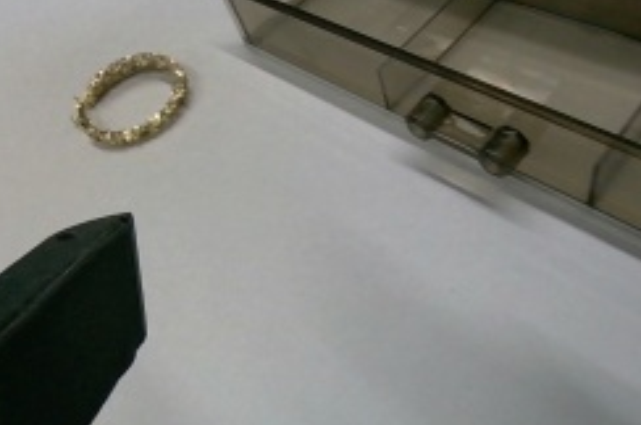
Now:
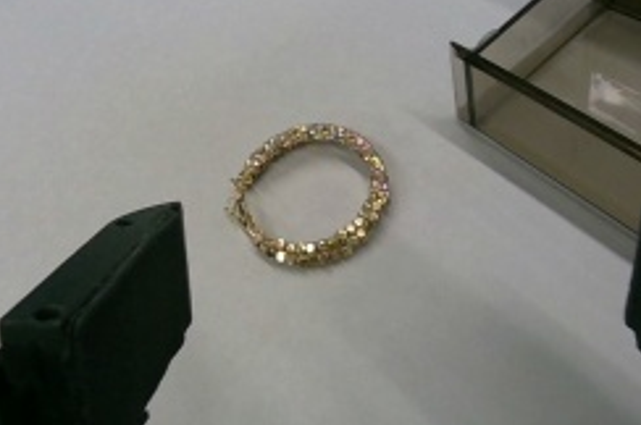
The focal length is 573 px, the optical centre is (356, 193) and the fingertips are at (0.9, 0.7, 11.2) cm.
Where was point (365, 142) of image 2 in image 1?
[174, 63]
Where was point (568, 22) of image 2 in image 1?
out of view
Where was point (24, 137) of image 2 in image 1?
out of view
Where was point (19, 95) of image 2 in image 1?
out of view
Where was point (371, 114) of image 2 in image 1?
[184, 48]
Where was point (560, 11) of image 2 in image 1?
out of view
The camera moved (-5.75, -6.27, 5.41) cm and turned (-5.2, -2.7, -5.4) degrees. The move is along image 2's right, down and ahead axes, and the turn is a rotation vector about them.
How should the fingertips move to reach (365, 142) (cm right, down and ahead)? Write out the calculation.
In image 1: (174, 63)
Lens distortion: small
Corrected for the turn = (174, 63) rotated by (5.2, 2.7, 5.4) degrees = (215, -6)
Disparity in x = 215 - 365 = -150 px
Pixels from centre = 215 - 356 = -141 px
Depth = (focal length × move right - pixels from centre × move ahead) / disparity = (573 × (-5.75) - (-141) × 5.41) / (-150) = (-3294.75 - (-762.81)) / (-150) = -2531.94 / (-150) = 16.9 cm
Right of the camera = (x - centre x) × depth / focal length = (365 - 356) × 16.9 / 573 = 0.3 cm
Down from the camera = (y - centre y) × depth / focal length = (142 - 193) × 16.9 / 573 = -1.5 cm
Offset = (right, down, depth) - fingertips = (0.3, -1.5, 16.9) - (0.9, 0.7, 11.2) = (-0.6, -2.2, 5.7) cm
Between the fingers? no
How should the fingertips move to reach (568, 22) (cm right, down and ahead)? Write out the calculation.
In image 1: out of view, so can't triangulate
Depth by eye ≈ 17.0 cm
Right of the camera = (x - centre x) × depth / focal length = (568 - 356) × 17.0 / 573 = 6.3 cm
Down from the camera = (y - centre y) × depth / focal length = (22 - 193) × 17.0 / 573 = -5.1 cm
Offset = (right, down, depth) - fingertips = (6.3, -5.1, 17.0) - (0.9, 0.7, 11.2) = (5.4, -5.8, 5.8) cm
Between the fingers? no
